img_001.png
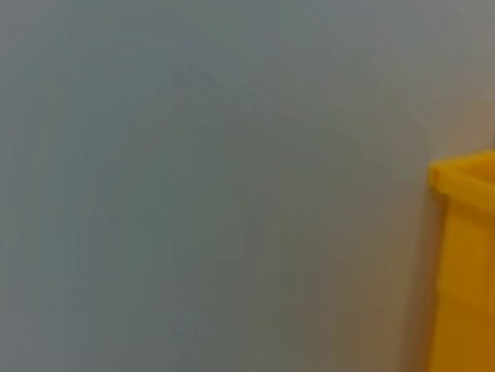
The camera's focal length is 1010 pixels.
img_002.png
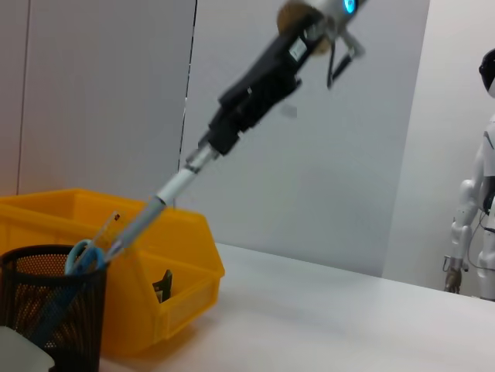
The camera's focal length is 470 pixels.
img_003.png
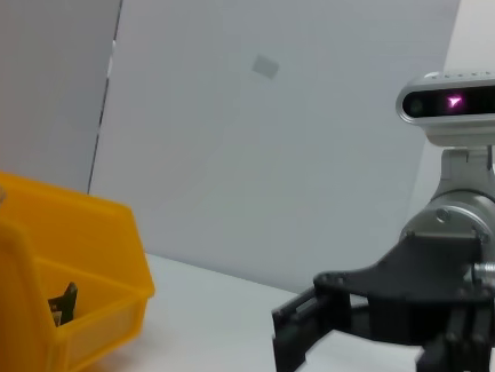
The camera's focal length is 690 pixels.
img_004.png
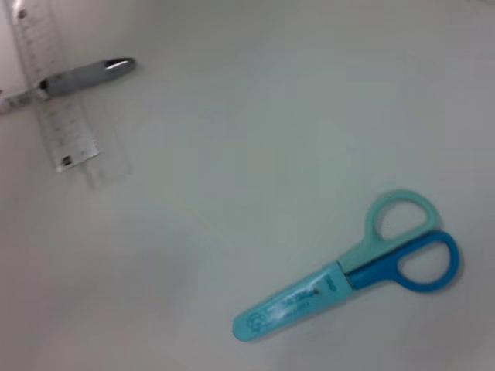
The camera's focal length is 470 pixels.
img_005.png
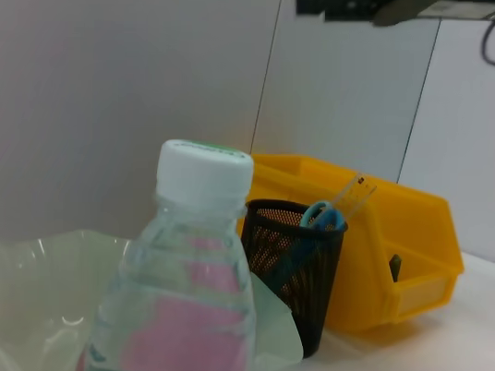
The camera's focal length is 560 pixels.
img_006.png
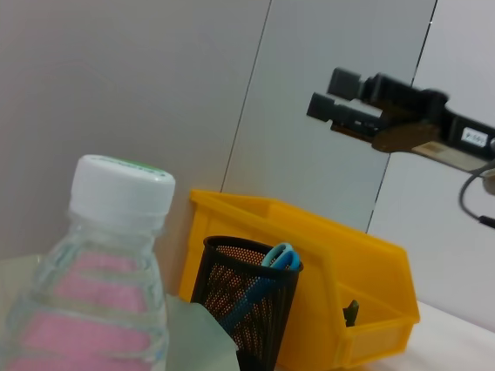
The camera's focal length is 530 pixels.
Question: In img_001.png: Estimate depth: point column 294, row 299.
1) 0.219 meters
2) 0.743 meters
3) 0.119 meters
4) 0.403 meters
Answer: 4

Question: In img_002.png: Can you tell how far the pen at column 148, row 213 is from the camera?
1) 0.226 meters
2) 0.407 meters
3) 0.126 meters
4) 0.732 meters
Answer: 2

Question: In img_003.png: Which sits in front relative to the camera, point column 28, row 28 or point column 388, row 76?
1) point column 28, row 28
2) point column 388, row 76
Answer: 1

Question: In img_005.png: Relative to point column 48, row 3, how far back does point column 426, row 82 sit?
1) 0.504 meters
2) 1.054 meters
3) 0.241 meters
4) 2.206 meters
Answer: 1

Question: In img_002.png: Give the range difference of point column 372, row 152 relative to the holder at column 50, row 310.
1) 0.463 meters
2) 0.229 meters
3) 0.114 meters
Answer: 1

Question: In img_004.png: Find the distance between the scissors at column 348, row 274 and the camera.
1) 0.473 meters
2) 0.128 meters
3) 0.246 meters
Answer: 3

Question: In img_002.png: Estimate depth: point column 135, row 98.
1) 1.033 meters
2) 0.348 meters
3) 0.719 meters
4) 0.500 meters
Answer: 3

